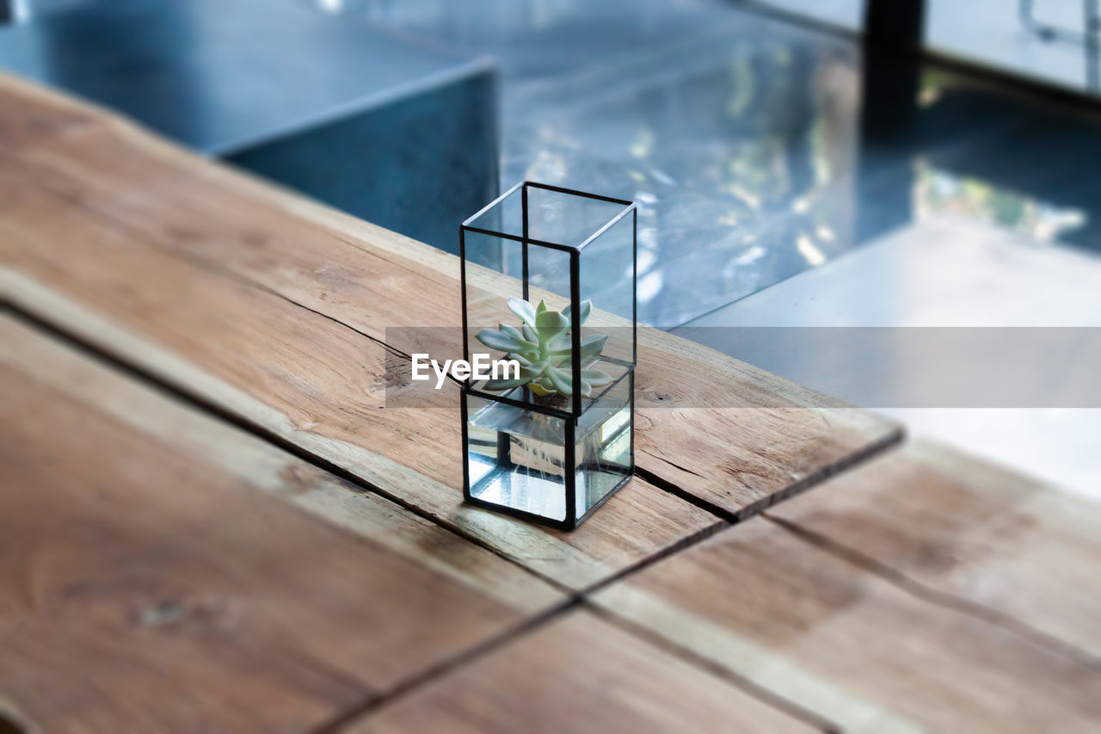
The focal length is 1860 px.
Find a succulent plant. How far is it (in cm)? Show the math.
Position in the image: (545, 350)
Endpoints: (482, 329), (612, 378)
Size in pixels = √((612 − 482)² + (378 − 329)²) = 139 px
True size ≈ 8.1 cm
Depth = focal length × true size / size in pixels = 1860 × 8.1 / 139 = 108.4 cm
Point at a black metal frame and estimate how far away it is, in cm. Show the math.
Position in the image: (575, 342)
Endpoints: (545, 521), (555, 188)
Size in pixels = √((555 − 545)² + (521 − 188)²) = 333 px
True size ≈ 19.2 cm
Depth = focal length × true size / size in pixels = 1860 × 19.2 / 333 = 107.2 cm
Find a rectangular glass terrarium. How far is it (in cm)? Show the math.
Position in the image: (555, 348)
Endpoints: (549, 522), (551, 188)
Size in pixels = √((551 − 549)² + (522 − 188)²) = 334 px
True size ≈ 19.6 cm
Depth = focal length × true size / size in pixels = 1860 × 19.6 / 334 = 109.1 cm
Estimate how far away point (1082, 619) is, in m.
1.033
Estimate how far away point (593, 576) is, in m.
1.072
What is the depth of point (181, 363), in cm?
132.1
